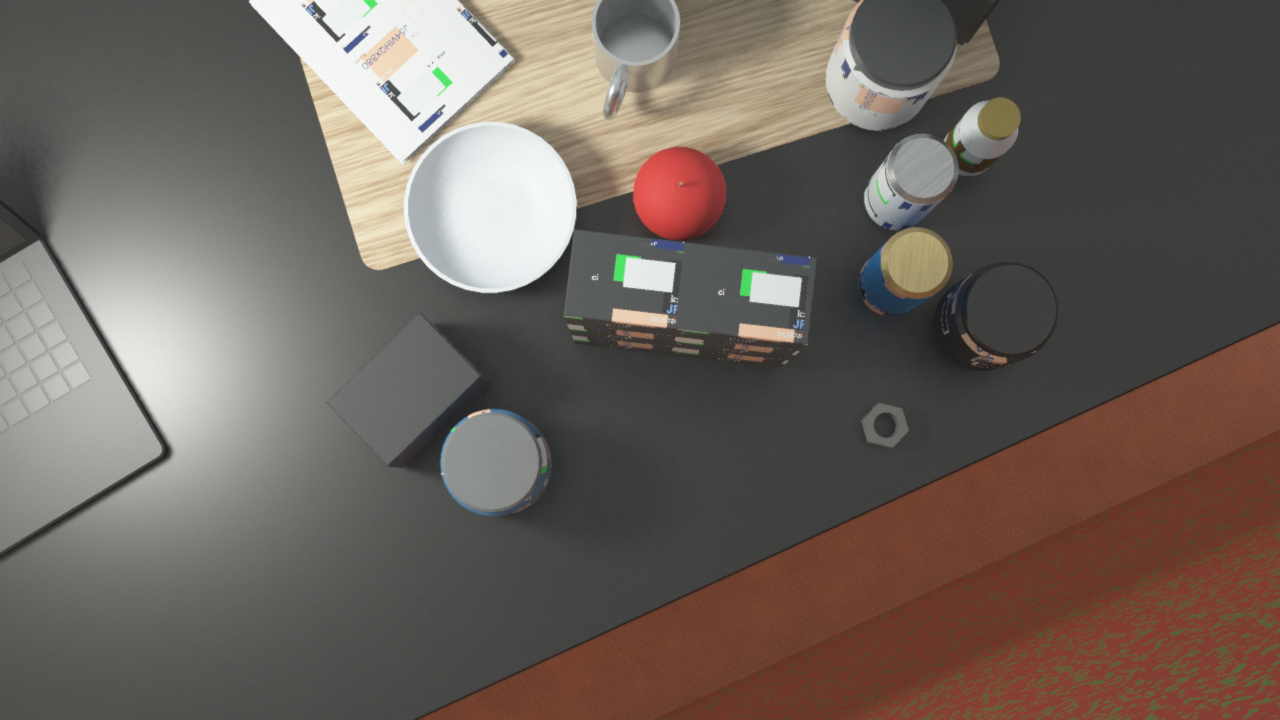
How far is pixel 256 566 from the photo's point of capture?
1351mm

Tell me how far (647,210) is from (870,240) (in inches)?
7.56

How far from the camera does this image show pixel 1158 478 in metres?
2.217

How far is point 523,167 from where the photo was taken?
4.480ft

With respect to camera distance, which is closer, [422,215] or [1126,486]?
[422,215]

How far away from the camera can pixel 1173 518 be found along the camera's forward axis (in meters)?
1.894

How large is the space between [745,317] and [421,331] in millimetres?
275

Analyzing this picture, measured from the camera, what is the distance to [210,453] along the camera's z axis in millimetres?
1358

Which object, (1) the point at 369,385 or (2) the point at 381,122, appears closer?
(1) the point at 369,385

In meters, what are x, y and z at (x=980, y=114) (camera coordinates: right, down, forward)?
(0.256, -0.184, 1.260)

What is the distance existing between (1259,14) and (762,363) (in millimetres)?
507

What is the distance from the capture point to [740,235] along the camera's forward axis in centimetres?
137.3

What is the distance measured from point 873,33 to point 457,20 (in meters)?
0.350

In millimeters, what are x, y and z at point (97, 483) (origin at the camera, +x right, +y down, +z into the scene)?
(-434, 99, 1344)

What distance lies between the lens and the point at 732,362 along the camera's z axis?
1.365 m

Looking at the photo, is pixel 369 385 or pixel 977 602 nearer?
pixel 369 385

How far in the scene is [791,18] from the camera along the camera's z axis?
138.4cm
